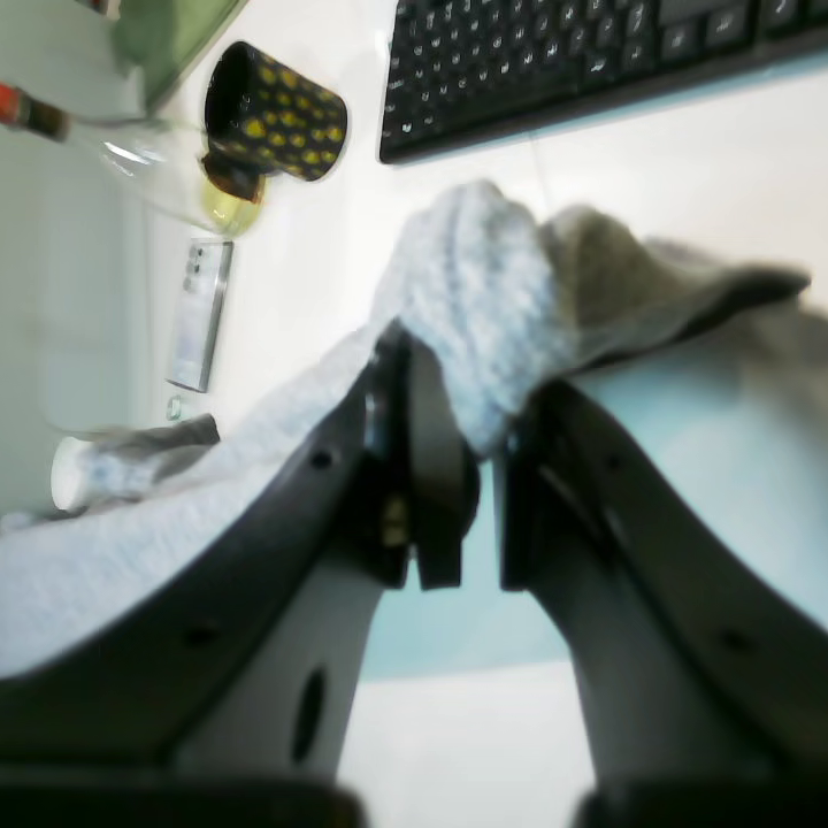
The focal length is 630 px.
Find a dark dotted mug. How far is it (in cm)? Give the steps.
Pixel: (275, 116)
Edges: (245, 167), (298, 75)
Apparent span = sqrt((298 - 245)**2 + (167 - 75)**2) = 106 px
Actual span ~ 8.6 cm
Depth = focal length * actual span / apparent span = 630 * 8.6 / 106 = 51.1 cm
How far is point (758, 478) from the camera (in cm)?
30.9
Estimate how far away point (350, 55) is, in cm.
55.2
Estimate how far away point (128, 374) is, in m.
0.743
